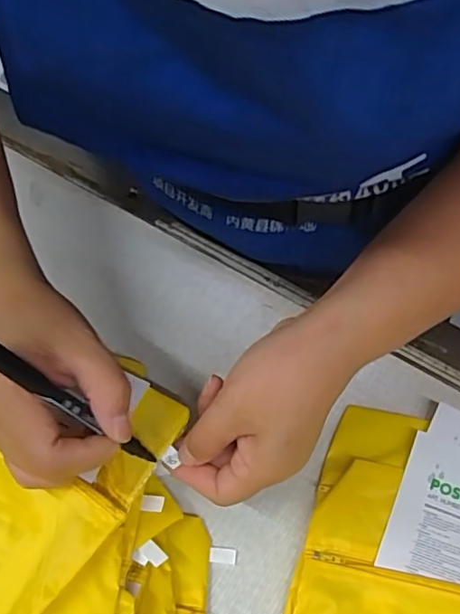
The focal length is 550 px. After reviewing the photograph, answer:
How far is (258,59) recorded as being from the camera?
21.2 centimetres

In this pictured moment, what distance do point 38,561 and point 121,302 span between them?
214 mm

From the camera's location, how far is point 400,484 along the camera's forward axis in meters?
0.346

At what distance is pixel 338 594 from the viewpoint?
305 mm

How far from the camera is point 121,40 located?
0.798ft

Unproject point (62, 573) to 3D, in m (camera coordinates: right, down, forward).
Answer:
(-0.094, 0.148, 0.276)

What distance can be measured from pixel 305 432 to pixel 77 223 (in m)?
0.300

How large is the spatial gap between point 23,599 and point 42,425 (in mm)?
112

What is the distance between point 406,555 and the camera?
0.324m

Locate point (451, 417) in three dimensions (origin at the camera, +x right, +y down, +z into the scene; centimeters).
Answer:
(15.5, 8.0, 37.2)

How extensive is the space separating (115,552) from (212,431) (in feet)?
0.316

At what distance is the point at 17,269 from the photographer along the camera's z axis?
30.9 cm

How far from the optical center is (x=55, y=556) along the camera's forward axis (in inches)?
11.21

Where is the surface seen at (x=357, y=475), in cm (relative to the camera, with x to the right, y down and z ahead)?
(8.6, 11.5, 34.9)

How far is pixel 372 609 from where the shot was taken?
0.302m

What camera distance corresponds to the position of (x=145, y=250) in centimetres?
48.0
